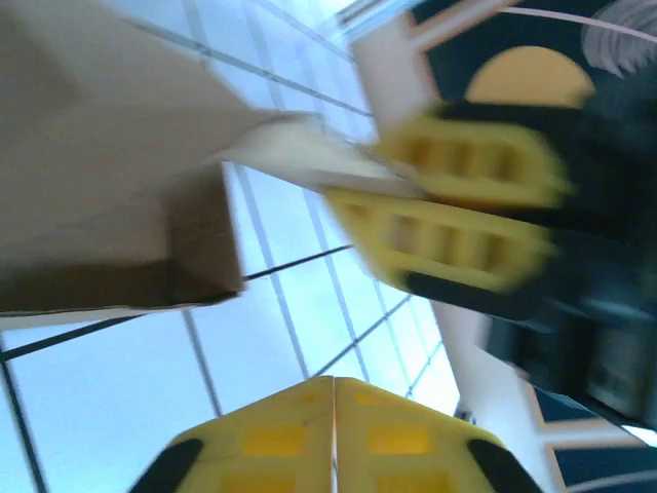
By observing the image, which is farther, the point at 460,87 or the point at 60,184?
the point at 460,87

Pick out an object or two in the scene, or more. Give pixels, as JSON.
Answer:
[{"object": "box", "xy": [93, 154]}]

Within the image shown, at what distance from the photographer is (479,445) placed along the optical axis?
0.062 m

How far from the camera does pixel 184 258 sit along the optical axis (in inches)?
9.87

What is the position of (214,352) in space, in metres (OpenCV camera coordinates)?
(-0.075, 0.069, 0.269)

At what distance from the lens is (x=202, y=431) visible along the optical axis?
67mm

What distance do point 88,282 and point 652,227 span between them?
0.229m

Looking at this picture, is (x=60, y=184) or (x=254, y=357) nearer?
(x=60, y=184)

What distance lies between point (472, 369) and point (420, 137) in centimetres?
67.7

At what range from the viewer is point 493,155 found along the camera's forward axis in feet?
0.352

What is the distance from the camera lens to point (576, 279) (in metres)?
0.101

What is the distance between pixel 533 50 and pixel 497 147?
2.101 feet

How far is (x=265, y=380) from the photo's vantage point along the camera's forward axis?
0.990 feet

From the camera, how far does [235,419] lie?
0.071 metres

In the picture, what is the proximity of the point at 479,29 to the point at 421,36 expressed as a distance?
0.093 metres

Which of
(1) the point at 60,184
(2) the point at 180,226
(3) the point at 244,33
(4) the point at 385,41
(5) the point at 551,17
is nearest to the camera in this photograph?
(1) the point at 60,184

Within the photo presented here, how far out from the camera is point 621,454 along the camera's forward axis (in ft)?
2.053

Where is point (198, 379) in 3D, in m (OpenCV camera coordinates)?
(-0.080, 0.082, 0.252)
